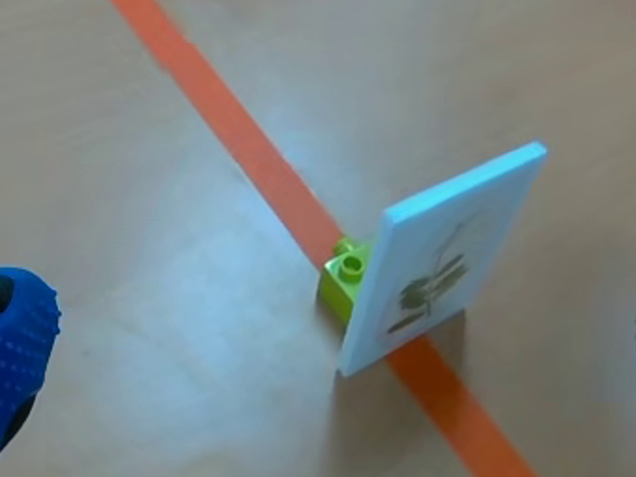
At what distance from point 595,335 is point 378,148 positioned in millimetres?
117

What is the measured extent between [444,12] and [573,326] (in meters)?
0.173

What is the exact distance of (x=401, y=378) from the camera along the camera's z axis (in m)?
0.269

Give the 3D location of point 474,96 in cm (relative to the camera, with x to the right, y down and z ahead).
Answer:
(7.2, -6.6, 34.6)

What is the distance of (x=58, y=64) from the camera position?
322 mm

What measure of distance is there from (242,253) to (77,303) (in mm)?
65

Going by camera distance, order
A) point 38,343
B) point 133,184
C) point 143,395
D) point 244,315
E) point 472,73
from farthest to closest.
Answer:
point 472,73, point 133,184, point 244,315, point 143,395, point 38,343

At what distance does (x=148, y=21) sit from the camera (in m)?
0.342

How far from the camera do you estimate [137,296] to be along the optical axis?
271 millimetres

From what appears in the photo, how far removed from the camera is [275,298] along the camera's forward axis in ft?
0.913

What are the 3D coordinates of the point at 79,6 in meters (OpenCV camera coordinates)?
(-0.111, -0.108, 0.341)

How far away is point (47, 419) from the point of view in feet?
0.794

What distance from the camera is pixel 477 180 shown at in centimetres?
21.2

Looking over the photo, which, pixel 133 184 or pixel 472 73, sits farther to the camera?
pixel 472 73

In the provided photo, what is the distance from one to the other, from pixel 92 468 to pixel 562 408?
168 millimetres

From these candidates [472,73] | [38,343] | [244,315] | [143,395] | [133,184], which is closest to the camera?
[38,343]

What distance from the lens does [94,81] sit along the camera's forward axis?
1.050 feet

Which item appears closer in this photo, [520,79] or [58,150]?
[58,150]

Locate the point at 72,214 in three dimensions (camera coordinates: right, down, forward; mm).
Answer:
(-96, -9, 284)

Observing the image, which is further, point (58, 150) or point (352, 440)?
point (58, 150)

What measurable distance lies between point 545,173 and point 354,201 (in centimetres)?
8.9

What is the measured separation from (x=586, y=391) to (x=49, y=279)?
0.671 ft

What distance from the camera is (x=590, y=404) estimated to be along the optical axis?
0.899 feet
